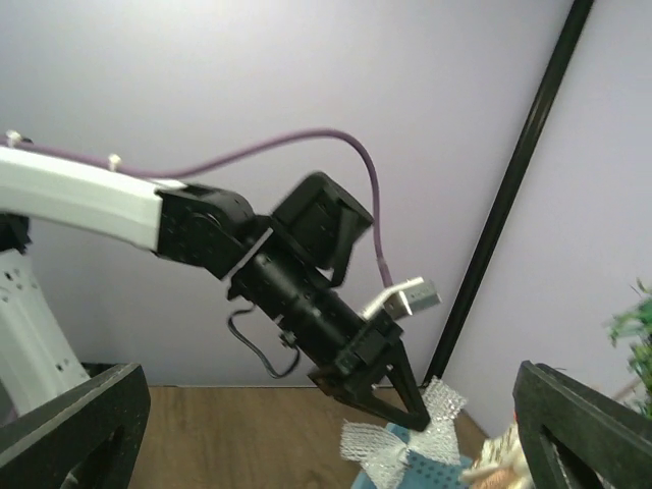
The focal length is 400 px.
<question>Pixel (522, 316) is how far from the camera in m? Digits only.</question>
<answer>0.837</answer>
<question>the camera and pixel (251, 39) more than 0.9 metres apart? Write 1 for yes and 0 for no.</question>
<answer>0</answer>
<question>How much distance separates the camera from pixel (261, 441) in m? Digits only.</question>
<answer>0.661</answer>
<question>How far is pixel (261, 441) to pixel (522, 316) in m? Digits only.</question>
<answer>0.581</answer>
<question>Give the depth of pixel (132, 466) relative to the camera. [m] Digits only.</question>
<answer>0.089</answer>
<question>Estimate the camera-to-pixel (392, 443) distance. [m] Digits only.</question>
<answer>0.345</answer>
